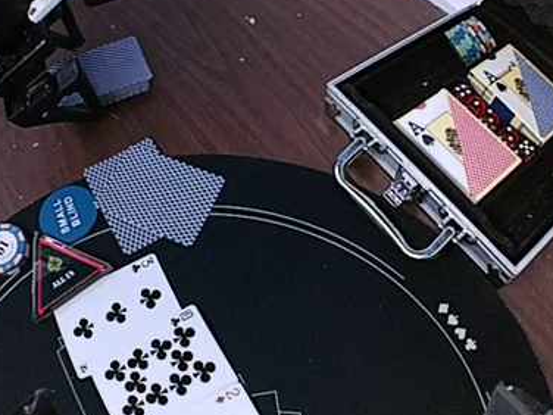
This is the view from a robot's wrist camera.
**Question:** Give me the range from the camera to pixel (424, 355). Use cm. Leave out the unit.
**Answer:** 31.6

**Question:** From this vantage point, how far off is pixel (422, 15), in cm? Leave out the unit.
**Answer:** 47.8

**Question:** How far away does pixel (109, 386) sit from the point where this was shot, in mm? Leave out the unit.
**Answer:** 301

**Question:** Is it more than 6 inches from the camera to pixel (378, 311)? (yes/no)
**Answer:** Yes

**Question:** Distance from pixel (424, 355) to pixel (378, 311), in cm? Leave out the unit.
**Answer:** 4.4

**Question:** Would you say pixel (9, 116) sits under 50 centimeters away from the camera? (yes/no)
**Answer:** Yes

